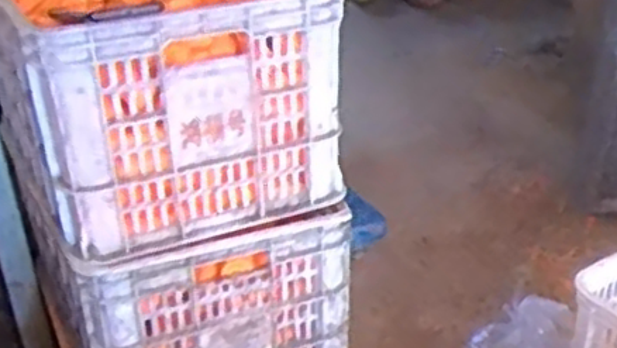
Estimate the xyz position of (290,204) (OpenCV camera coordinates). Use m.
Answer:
(-0.021, 0.040, 1.102)

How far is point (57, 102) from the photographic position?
94.0 cm

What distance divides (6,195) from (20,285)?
155mm

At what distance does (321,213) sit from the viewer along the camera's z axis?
1111mm

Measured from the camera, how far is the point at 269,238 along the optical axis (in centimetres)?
107.9

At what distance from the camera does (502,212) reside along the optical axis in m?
2.004

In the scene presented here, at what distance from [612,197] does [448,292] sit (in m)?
0.479

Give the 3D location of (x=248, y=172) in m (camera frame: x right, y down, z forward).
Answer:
(-0.070, -0.001, 1.057)

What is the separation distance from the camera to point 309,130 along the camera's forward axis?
3.490 ft

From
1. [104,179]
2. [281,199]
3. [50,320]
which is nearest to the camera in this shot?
[104,179]

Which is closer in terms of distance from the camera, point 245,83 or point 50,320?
point 245,83

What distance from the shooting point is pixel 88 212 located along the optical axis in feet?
3.287

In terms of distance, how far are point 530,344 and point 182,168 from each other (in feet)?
2.803

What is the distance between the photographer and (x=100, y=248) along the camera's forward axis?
3.331 ft

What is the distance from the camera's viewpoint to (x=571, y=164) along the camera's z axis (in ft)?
7.403

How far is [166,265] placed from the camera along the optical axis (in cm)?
102.9

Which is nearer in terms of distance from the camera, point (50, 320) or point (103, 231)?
point (103, 231)

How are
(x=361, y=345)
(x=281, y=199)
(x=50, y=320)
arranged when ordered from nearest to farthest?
(x=281, y=199), (x=50, y=320), (x=361, y=345)

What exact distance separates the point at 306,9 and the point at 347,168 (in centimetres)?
101.2

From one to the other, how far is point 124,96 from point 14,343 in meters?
0.789

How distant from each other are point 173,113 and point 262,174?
138 millimetres

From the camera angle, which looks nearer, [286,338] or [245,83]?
[245,83]

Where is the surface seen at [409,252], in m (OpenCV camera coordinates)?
(0.217, 0.170, 1.872)
